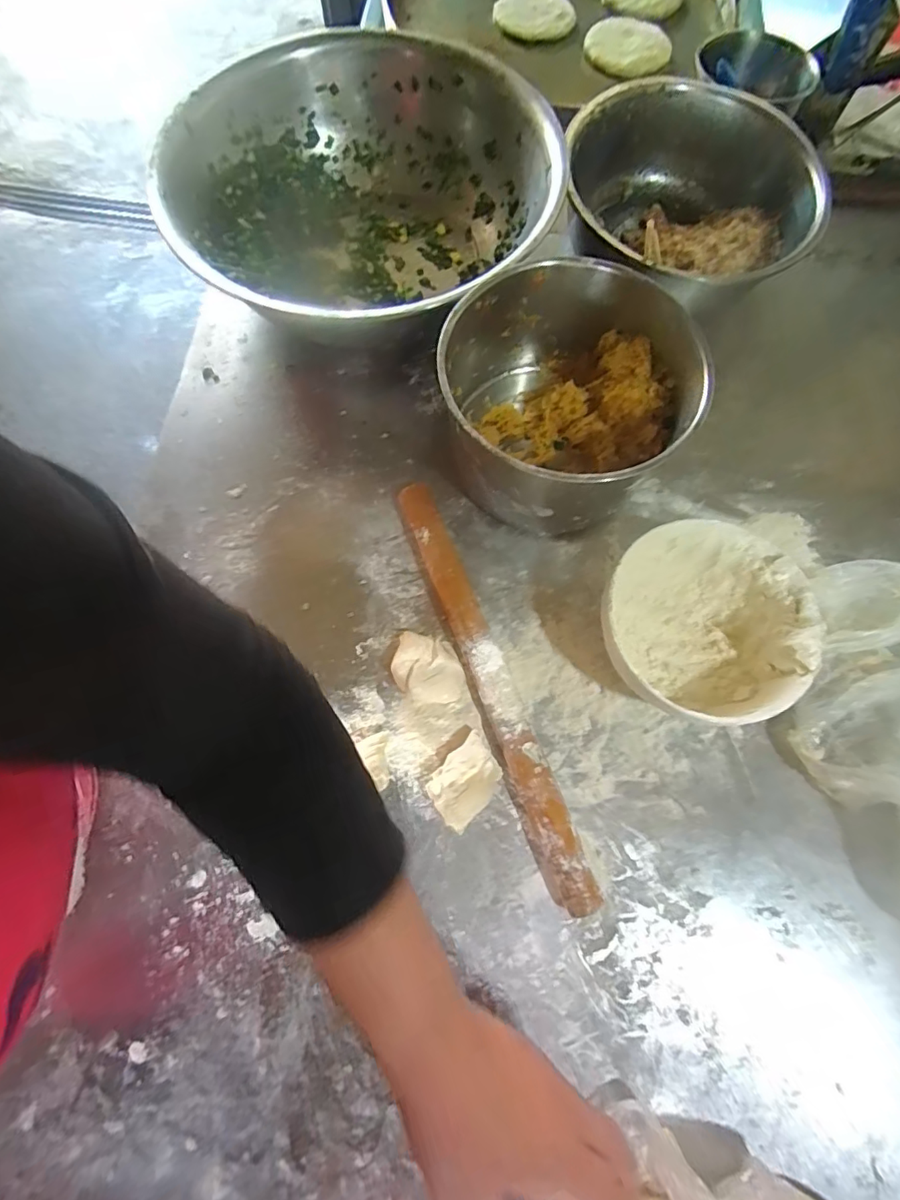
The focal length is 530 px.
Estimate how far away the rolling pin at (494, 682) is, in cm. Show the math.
Endpoints: (411, 485), (583, 917)
Actual size ≈ 38.8 cm
Apparent size = √((583 - 411)² + (917 - 485)²) = 465 px
Depth = focal length · actual size / apparent size = 530 · 38.8 / 465 = 44.2 cm
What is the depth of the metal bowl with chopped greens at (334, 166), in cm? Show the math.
Endpoints: (148, 179), (569, 179)
Actual size ≈ 44.0 cm
Apparent size = 569 - 148 = 421 px
Depth = focal length · actual size / apparent size = 530 · 44.0 / 421 = 55.4 cm
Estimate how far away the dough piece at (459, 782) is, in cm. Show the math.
Endpoints: (491, 751), (436, 810)
Actual size ≈ 6.4 cm
Apparent size = √((491 - 436)² + (810 - 751)²) = 81 px
Depth = focal length · actual size / apparent size = 530 · 6.4 / 81 = 41.9 cm
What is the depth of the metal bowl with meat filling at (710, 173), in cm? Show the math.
Endpoints: (568, 190), (831, 190)
Actual size ≈ 28.3 cm
Apparent size = 831 - 568 = 263 px
Depth = focal length · actual size / apparent size = 530 · 28.3 / 263 = 57.0 cm
